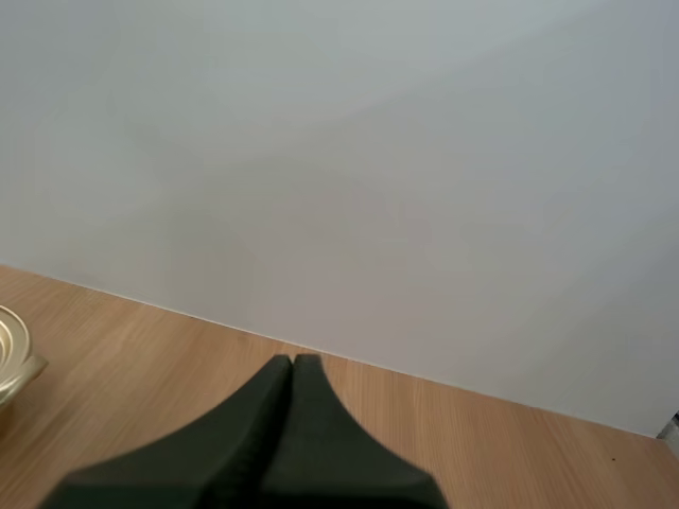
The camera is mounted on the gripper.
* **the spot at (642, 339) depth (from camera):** 46 cm
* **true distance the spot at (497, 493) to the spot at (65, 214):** 55 cm
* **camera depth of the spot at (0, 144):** 44 cm
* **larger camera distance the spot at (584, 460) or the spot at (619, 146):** the spot at (584, 460)
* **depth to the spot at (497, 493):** 40 cm
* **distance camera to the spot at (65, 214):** 47 cm
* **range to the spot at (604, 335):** 46 cm
